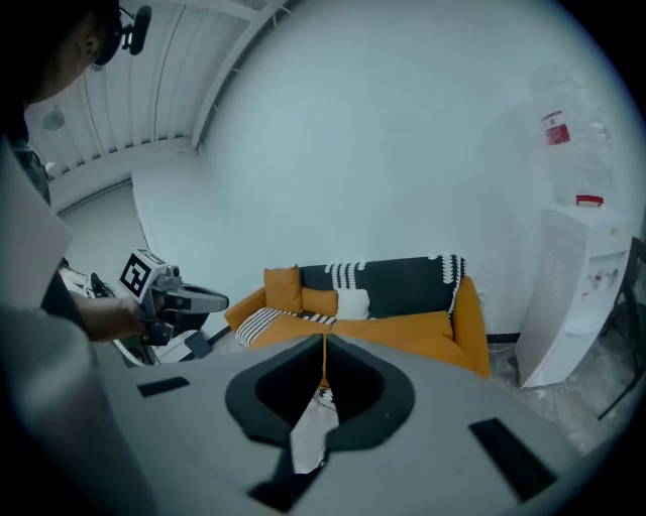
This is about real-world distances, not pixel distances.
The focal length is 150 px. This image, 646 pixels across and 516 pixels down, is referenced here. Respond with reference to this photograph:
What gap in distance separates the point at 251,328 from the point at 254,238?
0.908 m

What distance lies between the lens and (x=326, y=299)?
100.4 cm

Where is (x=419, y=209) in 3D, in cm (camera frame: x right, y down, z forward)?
(44.6, -23.5, 63.4)

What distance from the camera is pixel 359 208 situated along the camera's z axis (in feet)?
2.644

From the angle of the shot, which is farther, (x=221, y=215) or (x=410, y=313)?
(x=221, y=215)

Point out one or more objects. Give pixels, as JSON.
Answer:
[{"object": "sofa", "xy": [404, 312]}]

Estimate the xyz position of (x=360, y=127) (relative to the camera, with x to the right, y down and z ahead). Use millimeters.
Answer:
(181, -662, 616)

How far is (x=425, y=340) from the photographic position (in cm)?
37.0

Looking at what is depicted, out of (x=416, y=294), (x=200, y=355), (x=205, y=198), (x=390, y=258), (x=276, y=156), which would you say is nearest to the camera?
(x=416, y=294)

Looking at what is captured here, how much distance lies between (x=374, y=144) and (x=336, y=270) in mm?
770

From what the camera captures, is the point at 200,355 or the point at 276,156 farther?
the point at 200,355

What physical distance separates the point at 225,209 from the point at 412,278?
2.182m

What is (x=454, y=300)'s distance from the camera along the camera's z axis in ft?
1.811

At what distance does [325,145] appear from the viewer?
0.765 m

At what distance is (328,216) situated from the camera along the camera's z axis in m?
0.939

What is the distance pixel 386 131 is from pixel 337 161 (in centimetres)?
30.2

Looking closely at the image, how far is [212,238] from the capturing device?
1.804 meters

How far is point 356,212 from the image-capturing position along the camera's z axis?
0.825 metres
